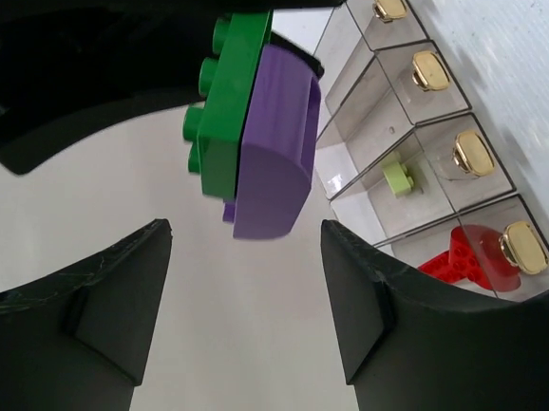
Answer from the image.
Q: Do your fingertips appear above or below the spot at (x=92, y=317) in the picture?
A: In the picture, the fingertips are above the spot at (x=92, y=317).
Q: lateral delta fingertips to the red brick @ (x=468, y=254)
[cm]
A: 19 centimetres to the right, approximately.
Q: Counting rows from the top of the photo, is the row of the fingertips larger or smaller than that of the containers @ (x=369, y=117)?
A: The row number is larger for the fingertips.
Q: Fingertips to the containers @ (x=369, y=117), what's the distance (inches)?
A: 15 inches from the fingertips.
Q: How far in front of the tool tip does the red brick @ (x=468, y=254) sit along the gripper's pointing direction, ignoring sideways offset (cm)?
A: About 8 centimetres along the axis.
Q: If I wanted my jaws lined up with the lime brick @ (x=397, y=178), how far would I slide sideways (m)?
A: Roughly 0.16 metres to the right for the lime brick @ (x=397, y=178).
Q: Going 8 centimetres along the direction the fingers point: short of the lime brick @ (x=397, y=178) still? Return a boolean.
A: true
